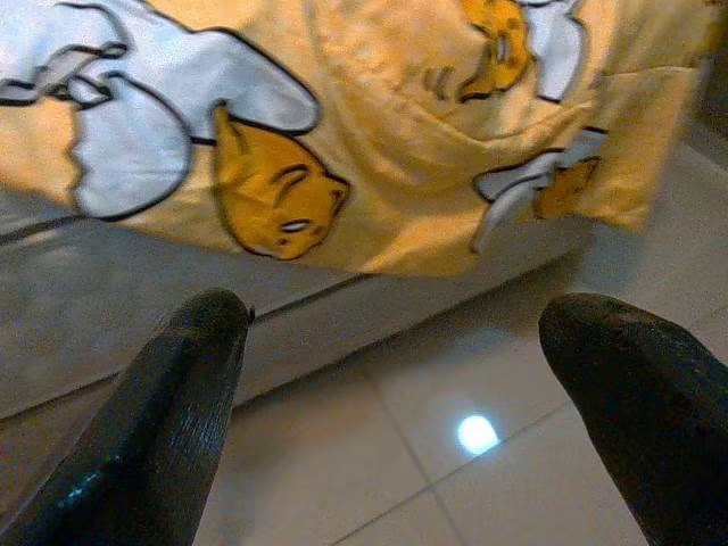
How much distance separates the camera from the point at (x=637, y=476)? 2.9 in
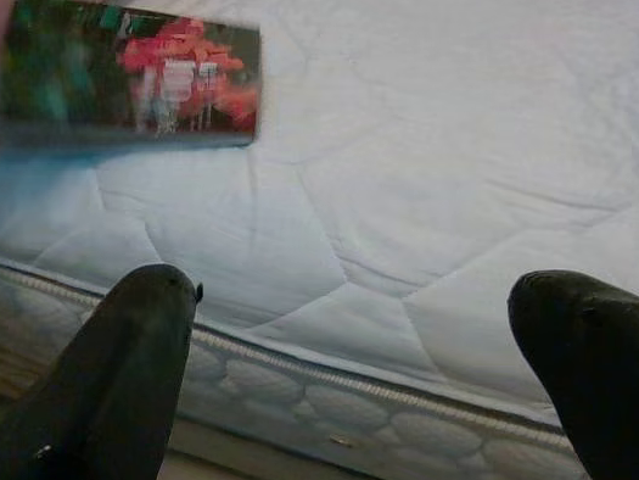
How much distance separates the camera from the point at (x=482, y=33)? 17.0 in
